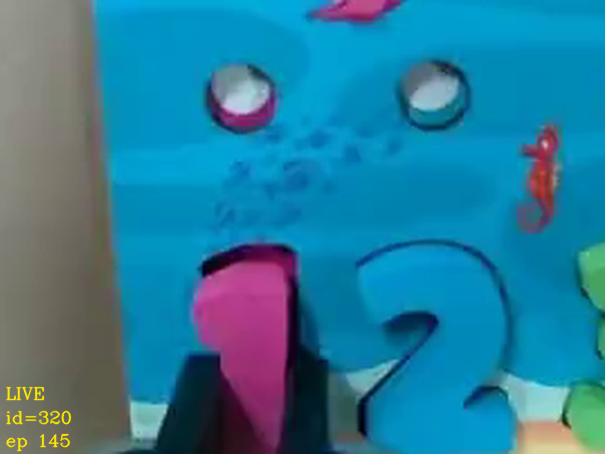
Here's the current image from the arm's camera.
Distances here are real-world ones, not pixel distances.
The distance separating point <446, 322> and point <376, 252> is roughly 1.7 centimetres.
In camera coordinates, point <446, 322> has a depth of 15.3 centimetres.
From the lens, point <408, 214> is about 15.0 centimetres away.
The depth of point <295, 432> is 12.6 centimetres.
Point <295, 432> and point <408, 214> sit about 4.3 centimetres from each other.
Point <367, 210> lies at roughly 15.1 centimetres from the camera.
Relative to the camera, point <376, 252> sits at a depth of 15.3 centimetres.
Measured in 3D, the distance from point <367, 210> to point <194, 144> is 3.2 centimetres.
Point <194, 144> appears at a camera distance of 14.8 centimetres.
